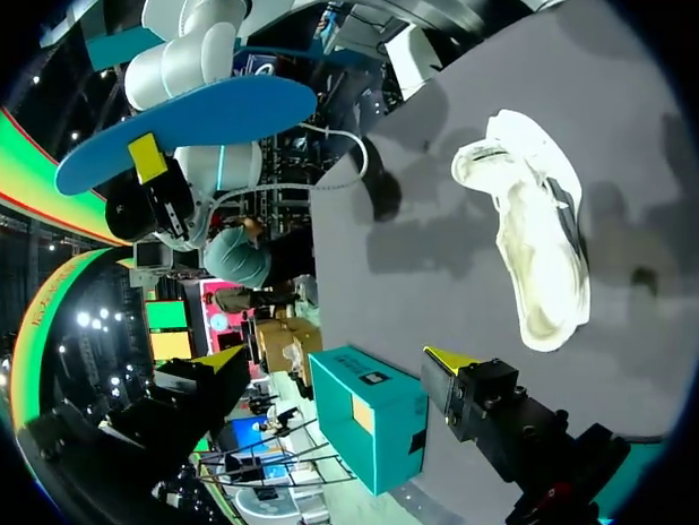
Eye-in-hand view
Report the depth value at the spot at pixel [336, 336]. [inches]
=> around 33.1 inches
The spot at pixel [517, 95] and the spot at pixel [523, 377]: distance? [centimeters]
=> around 41.2 centimeters
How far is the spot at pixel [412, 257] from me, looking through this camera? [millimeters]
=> around 477 millimeters
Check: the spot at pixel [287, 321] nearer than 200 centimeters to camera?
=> no
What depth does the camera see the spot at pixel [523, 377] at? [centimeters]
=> around 25.2 centimeters
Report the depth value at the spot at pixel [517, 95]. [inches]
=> around 8.6 inches
